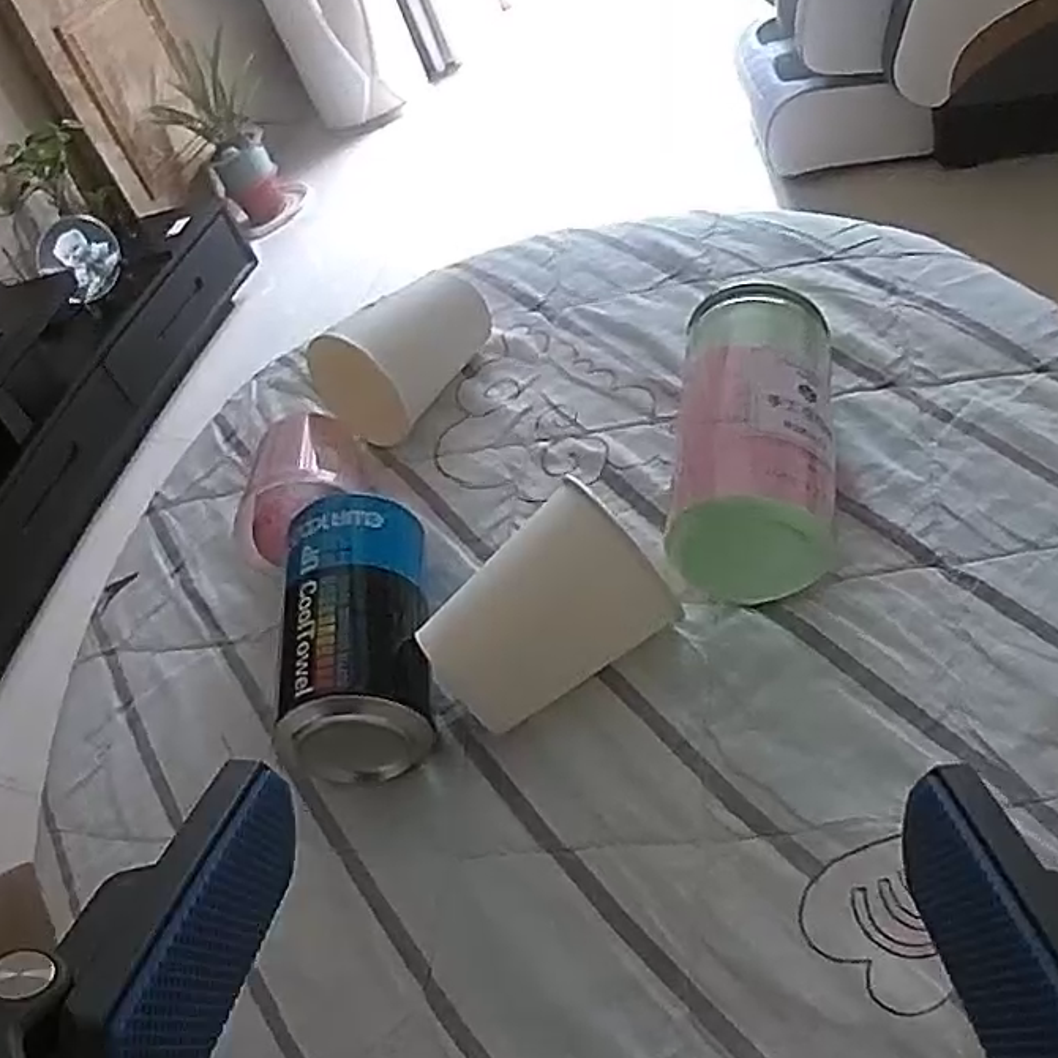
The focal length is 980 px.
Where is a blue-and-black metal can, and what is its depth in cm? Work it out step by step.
Pixel: (352, 668)
Edge pixels: (281, 637), (414, 637)
Apparent span = 414 - 281 = 133 px
Physical span ≈ 5.3 cm
Depth = focal length · physical span / apparent span = 980 · 5.3 / 133 = 39.1 cm
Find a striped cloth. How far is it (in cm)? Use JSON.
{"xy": [597, 1009], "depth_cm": 30.3}
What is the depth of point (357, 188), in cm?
238.5
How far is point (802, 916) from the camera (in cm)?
30.5
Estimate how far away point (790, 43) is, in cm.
186.3
